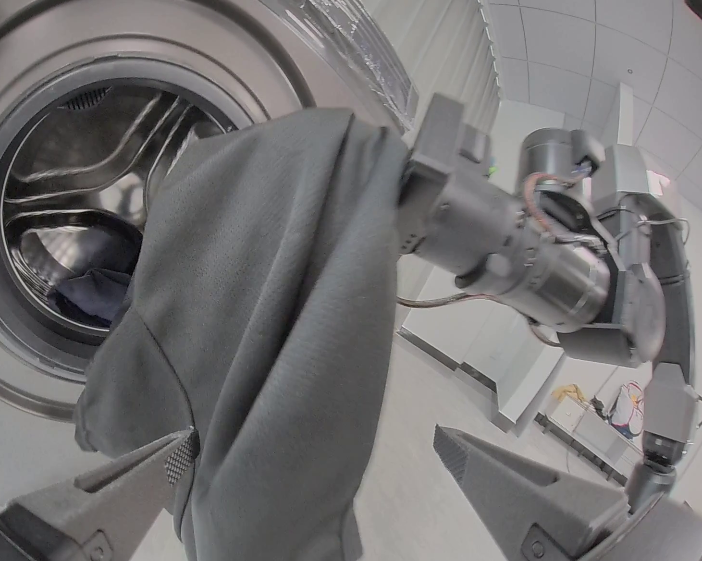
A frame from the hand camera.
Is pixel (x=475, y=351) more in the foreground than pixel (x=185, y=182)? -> No
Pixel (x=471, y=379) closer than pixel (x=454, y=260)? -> No
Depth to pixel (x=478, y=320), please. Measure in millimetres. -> 2235 mm
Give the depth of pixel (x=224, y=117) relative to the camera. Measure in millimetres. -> 193 mm
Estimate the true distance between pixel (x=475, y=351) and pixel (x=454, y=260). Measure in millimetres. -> 2562 mm
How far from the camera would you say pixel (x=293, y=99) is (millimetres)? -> 232 mm
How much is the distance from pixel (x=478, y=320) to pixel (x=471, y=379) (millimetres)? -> 574 mm
